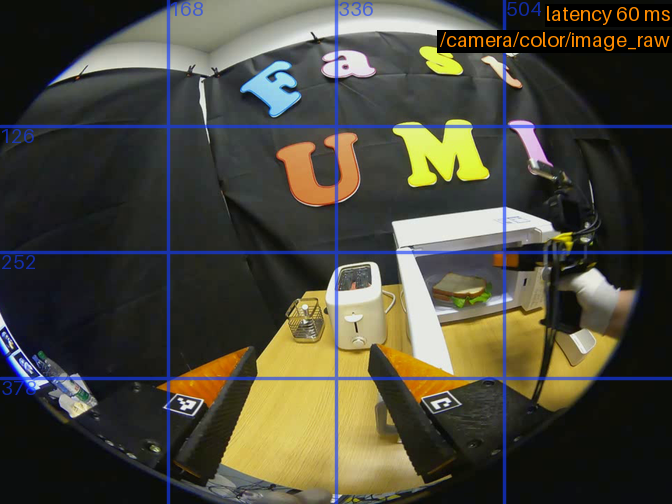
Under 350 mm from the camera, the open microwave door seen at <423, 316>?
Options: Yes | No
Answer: Yes
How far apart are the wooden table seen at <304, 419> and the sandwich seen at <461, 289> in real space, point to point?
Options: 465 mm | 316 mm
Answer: 465 mm
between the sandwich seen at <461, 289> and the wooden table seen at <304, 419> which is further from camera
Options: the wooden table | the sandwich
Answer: the sandwich
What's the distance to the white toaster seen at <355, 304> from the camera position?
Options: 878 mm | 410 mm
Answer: 410 mm
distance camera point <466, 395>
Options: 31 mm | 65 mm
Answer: 65 mm
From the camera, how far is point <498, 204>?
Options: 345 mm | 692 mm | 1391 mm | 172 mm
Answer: 692 mm
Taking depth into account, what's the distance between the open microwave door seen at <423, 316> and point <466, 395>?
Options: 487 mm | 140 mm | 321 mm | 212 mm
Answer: 140 mm
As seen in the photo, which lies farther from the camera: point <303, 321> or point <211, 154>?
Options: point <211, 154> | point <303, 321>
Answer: point <211, 154>
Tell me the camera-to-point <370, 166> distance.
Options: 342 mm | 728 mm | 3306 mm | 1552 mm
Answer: 728 mm
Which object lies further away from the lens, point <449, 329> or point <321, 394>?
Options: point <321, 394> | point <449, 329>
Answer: point <449, 329>
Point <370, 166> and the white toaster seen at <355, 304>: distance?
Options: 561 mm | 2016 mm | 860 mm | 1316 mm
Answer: 561 mm
